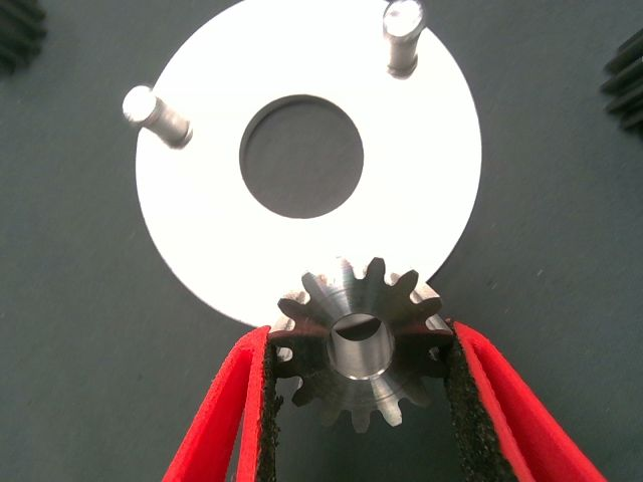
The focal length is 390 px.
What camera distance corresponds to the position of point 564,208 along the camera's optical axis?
0.15 meters

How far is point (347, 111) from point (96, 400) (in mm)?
155

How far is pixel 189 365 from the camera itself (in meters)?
0.16

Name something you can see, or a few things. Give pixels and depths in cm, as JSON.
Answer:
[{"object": "plate", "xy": [201, 252], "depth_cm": 15.0}, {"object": "gear", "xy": [360, 340], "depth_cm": 9.9}]

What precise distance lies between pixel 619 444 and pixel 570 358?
35mm

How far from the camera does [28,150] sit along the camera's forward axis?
0.17 metres

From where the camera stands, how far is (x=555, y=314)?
0.475 ft

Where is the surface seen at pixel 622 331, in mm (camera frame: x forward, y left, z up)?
(143, -111, -31)

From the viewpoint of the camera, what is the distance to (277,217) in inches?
5.85

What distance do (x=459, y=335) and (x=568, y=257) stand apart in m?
0.09

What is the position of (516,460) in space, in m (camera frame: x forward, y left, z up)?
(0.060, -0.030, -0.033)

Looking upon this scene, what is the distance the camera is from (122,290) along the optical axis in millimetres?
159

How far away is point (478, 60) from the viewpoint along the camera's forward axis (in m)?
0.15

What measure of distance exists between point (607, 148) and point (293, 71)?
123 millimetres

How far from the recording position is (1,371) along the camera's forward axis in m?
0.16

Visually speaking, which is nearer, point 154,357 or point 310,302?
point 310,302
